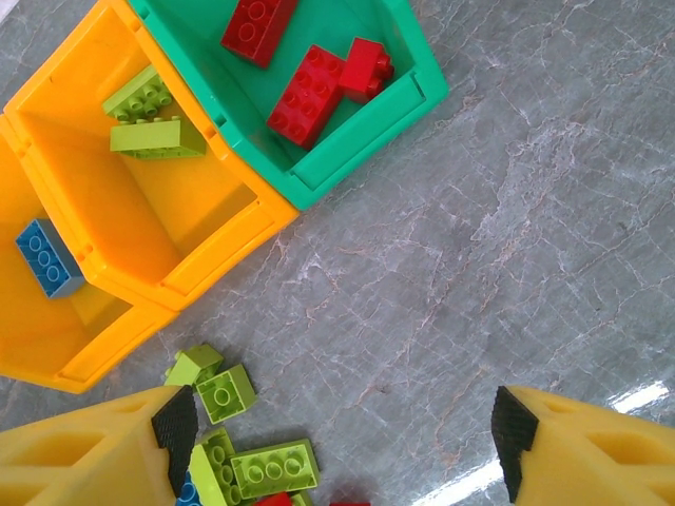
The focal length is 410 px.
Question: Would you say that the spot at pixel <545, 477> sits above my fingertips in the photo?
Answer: No.

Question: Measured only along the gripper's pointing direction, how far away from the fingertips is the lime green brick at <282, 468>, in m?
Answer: Approximately 0.132 m.

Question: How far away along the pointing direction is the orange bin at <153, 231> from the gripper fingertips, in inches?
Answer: Approximately 8.9 in.

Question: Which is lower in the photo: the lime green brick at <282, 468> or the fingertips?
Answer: The lime green brick at <282, 468>.

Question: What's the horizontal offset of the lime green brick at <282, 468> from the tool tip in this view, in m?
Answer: 0.044 m left.

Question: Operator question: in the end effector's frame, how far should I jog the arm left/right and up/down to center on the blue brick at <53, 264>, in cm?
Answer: 24.6 cm left, 9.1 cm down.

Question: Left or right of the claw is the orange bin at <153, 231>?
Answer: Left.

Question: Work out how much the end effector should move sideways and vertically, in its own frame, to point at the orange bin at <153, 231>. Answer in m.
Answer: 0.148 m left, 0.055 m down.

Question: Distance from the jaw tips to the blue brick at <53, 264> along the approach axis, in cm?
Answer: Approximately 23.8 cm.

